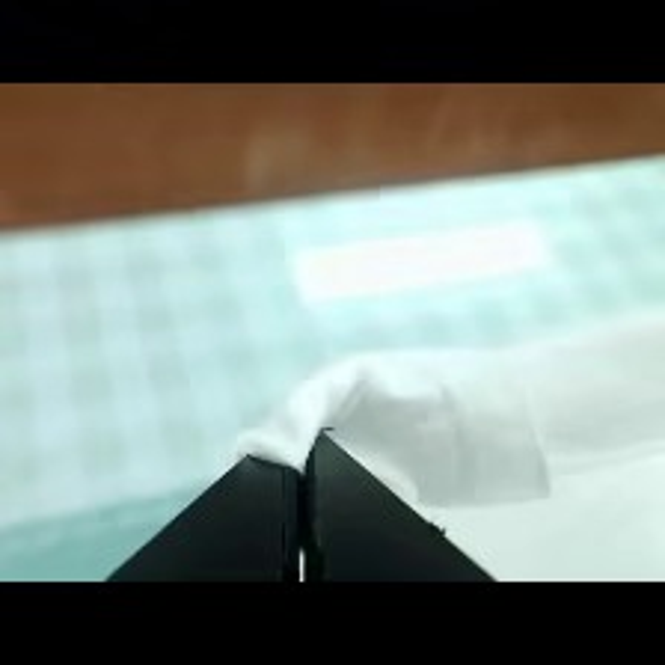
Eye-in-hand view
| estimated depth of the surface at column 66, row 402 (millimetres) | 695 |
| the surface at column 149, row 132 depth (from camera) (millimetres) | 828 |
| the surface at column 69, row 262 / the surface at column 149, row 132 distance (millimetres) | 180 |
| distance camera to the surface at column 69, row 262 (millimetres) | 791 |
